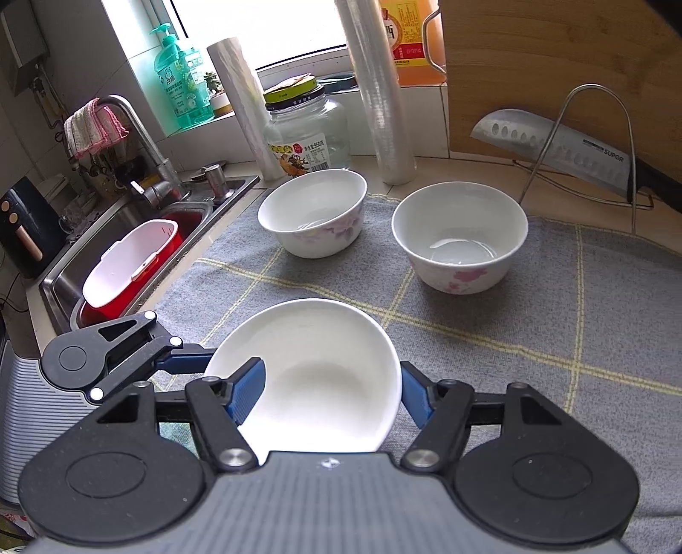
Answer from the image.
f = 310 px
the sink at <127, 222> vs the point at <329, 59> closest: point at <329, 59>
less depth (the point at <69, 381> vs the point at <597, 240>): point at <69, 381>
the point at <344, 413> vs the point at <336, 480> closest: point at <336, 480>
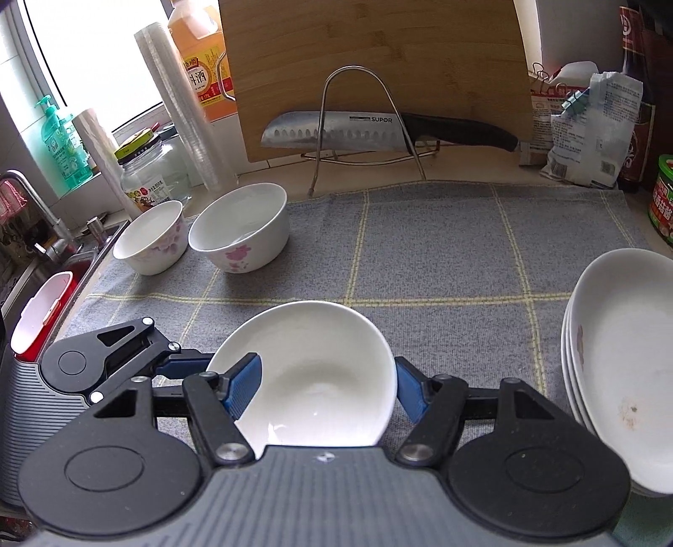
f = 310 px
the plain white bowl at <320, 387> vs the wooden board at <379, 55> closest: plain white bowl
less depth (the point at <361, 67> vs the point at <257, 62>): point at <361, 67>
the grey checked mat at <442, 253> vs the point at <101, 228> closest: grey checked mat at <442, 253>
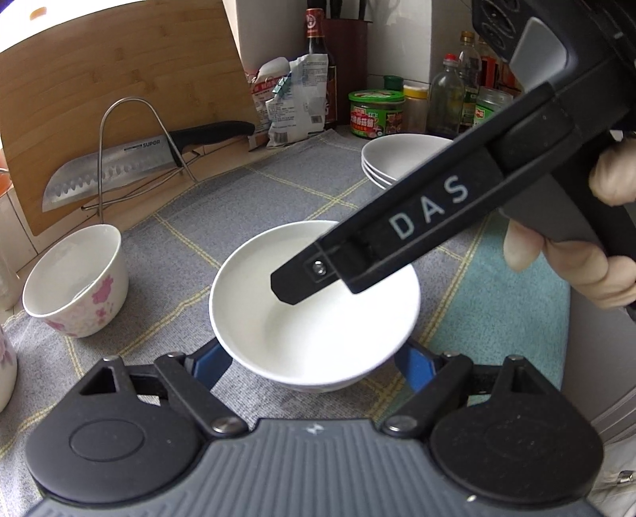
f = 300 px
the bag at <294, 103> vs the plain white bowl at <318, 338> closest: plain white bowl
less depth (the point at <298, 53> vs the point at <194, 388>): point at <194, 388>
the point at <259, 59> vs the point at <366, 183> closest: point at <366, 183>
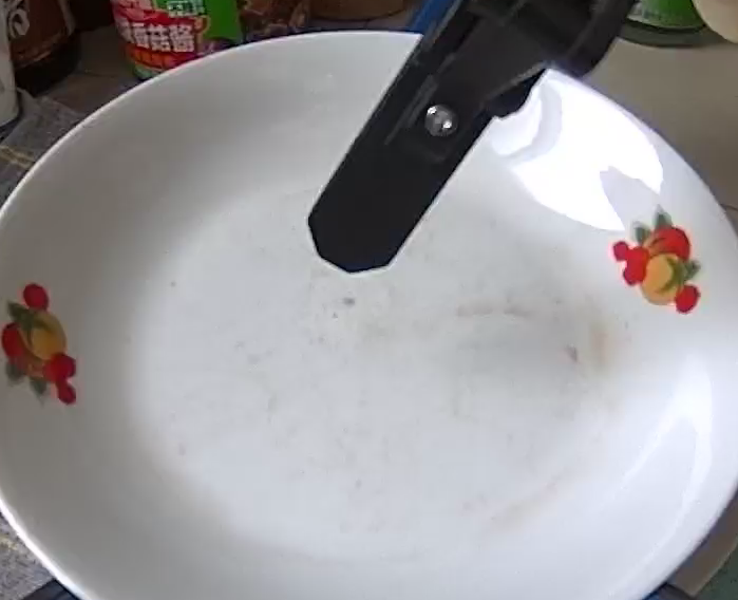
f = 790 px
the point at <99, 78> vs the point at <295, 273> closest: point at <295, 273>
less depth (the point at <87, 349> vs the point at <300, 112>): point at <87, 349>
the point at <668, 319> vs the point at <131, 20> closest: point at <668, 319>
